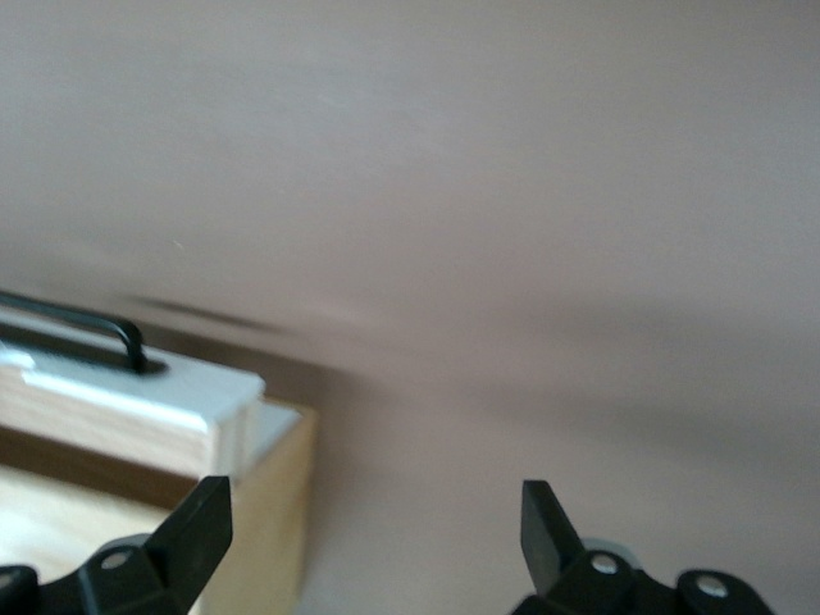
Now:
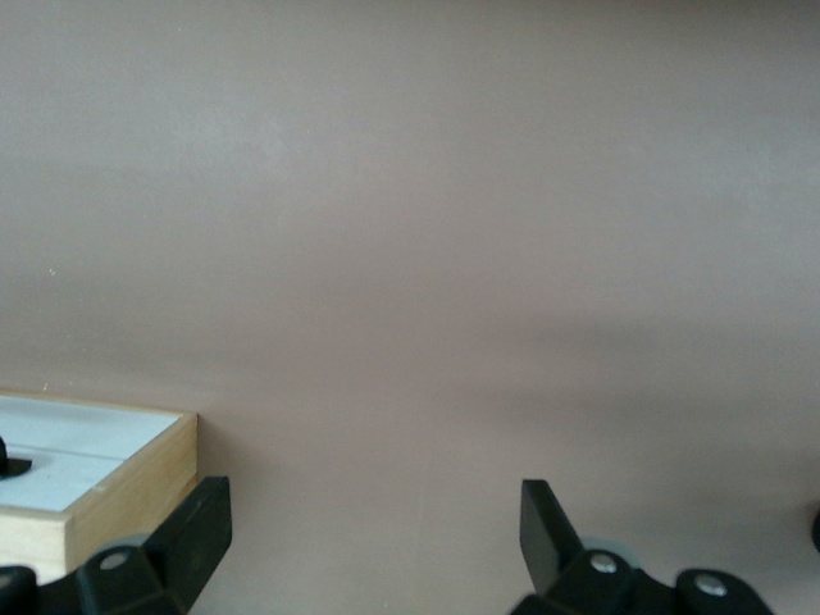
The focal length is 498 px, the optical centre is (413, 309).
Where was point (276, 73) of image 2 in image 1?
[441, 26]
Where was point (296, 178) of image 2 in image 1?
[452, 152]
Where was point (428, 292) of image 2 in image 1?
[595, 295]
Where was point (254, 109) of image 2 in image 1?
[411, 68]
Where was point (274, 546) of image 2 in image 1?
[384, 554]
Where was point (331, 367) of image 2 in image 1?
[469, 370]
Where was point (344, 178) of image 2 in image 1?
[509, 155]
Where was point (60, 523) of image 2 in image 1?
hidden
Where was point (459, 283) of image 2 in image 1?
[634, 288]
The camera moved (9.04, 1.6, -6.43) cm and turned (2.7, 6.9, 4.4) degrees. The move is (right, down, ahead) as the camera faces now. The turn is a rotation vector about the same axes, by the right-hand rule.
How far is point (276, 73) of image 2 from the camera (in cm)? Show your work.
Same point in image 1: (441, 26)
Lens distortion: small
With the camera's turn undone = (441, 26) rotated by (-2.7, -6.9, -4.4) degrees = (361, 56)
Parallax in x = 361 - 276 = 85 px
Pixels from centre = 361 - 413 = -52 px
Depth = (focal length * move right - pixels from centre * move ahead) / parallax = (498 * 9.04 - (-52) * (-6.43)) / 85 = (4501.92 - 334.36) / 85 = 4167.56 / 85 = 49.0 cm
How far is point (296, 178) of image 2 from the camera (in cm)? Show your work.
Same point in image 1: (452, 152)
Lens distortion: small
With the camera's turn undone = (452, 152) rotated by (-2.7, -6.9, -4.4) degrees = (381, 177)
Parallax in x = 381 - 296 = 85 px
Pixels from centre = 381 - 413 = -32 px
Depth = (focal length * move right - pixels from centre * move ahead) / parallax = (498 * 9.04 - (-32) * (-6.43)) / 85 = (4501.92 - 205.76) / 85 = 4296.16 / 85 = 50.5 cm
